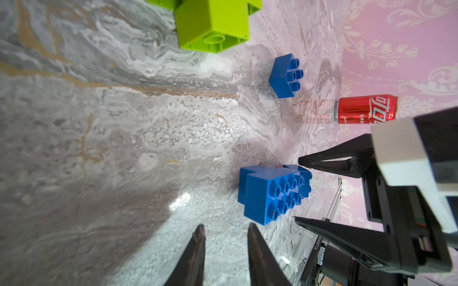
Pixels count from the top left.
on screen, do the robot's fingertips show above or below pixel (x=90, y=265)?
Above.

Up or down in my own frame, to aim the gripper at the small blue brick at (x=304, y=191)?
Down.

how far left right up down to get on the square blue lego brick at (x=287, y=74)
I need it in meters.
0.063 metres right, 0.070 metres up.

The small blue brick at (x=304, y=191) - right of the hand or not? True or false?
True.

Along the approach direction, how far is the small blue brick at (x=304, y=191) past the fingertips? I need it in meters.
Around 0.066 metres.

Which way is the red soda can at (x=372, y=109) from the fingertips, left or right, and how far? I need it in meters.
0.336 metres right.

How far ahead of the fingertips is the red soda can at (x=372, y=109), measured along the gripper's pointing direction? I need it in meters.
Around 0.297 metres.

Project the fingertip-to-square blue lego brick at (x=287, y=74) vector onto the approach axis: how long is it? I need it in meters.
Around 0.118 metres.

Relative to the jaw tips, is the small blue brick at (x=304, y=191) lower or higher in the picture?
Higher.

